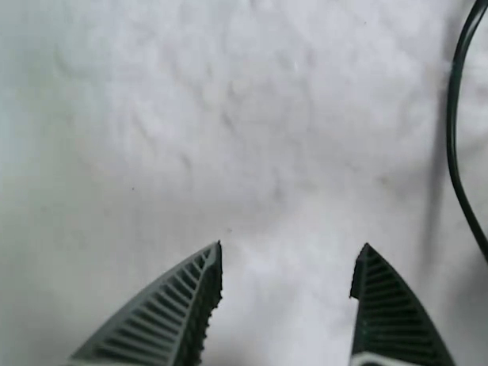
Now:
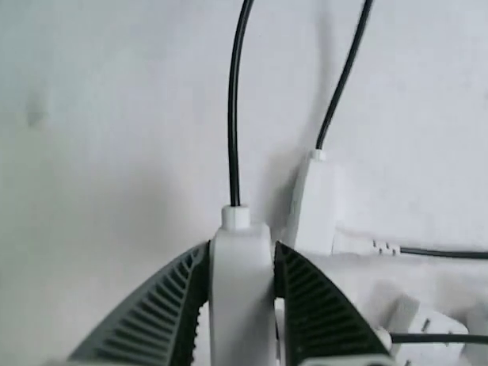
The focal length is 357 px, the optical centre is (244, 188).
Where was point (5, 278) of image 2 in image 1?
out of view
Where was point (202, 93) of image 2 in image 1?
out of view
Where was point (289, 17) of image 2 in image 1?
out of view
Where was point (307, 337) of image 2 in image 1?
on the gripper
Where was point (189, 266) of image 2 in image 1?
on the gripper
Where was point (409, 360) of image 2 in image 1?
out of view
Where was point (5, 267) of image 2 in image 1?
out of view
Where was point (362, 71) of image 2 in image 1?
out of view
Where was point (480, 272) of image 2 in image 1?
out of view
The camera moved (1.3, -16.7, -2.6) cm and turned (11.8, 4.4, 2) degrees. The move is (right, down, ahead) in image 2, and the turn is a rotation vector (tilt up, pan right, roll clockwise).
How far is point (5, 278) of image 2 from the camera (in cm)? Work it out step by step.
Same point in image 1: out of view, so can't triangulate
Estimated depth ≈ 21.3 cm
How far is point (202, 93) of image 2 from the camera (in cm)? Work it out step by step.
Same point in image 1: out of view, so can't triangulate
Estimated depth ≈ 22.5 cm
